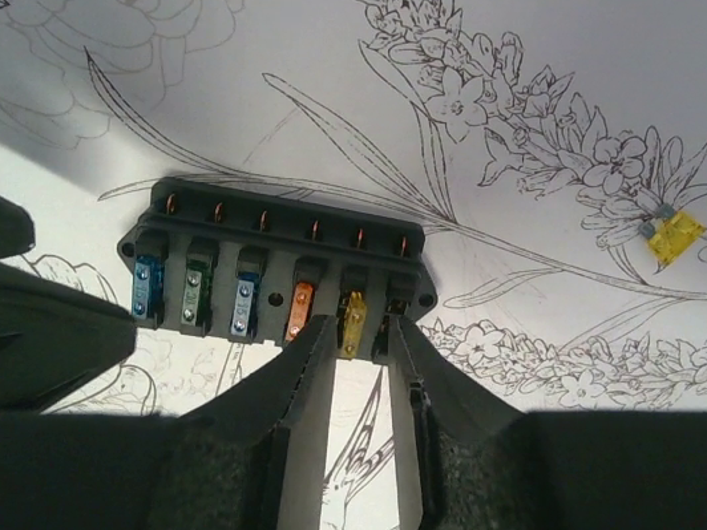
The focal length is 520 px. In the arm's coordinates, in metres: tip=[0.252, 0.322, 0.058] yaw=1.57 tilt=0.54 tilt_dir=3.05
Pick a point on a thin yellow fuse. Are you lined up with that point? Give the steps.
Thin yellow fuse: pixel (355, 314)
Spot straight below the gripper: (348, 300)
Gap right in the picture ≈ 0.002 m
Gap up in the picture ≈ -0.004 m
Picture right, in the arm's axes = (cos(yaw), sin(yaw)) = (cos(1.57), sin(1.57)) = (0.001, 1.000)
Picture up, in the arm's axes = (-sin(yaw), cos(yaw)) = (-1.000, 0.001)
Move = gap right × picture right + gap up × picture up = 0.002 × (0.001, 1.000) + (-0.004) × (-1.000, 0.001) = (0.004, 0.002) m
Target = tip + move = (0.252, 0.322) + (0.004, 0.002) = (0.256, 0.324) m
Distance to move = √(0.004² + 0.002²) = 0.004 m
Lined up (within 0.02 m)? 0.004 < 0.02, so yes
